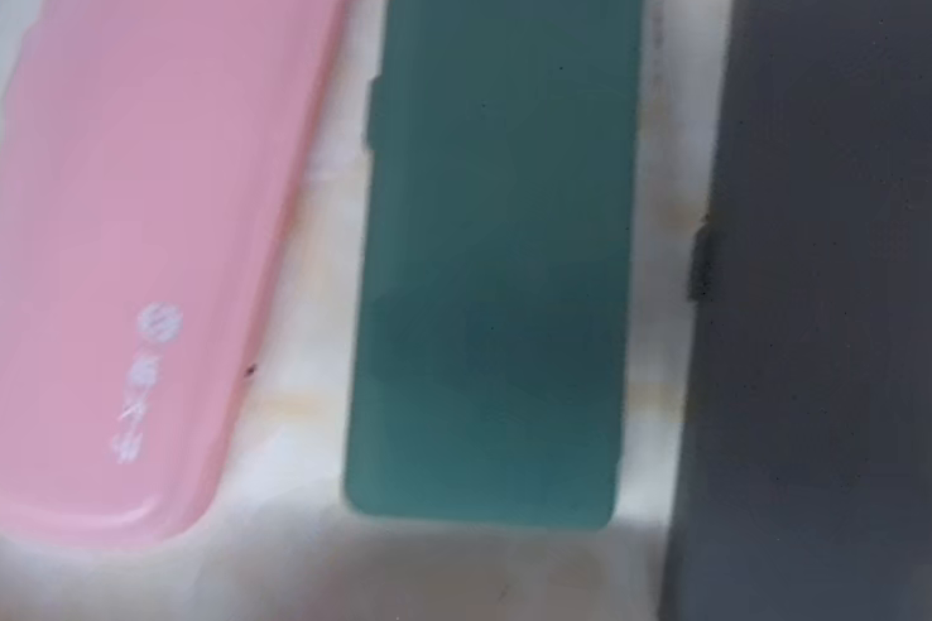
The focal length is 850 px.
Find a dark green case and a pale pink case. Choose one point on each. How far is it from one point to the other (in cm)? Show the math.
Dark green case: pixel (484, 432), depth: about 21.8 cm
Pale pink case: pixel (181, 48), depth: about 23.6 cm
Offset across the image: about 13.0 cm
Depth offset = 23.6 - 21.8 = 1.8 cm
Distance = sqrt(offset across the image^2 + depth offset^2) = sqrt(13.0^2 + 1.8^2) = 13.1 cm
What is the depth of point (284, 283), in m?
0.244
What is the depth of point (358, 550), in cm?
23.4
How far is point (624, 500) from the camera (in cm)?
23.9
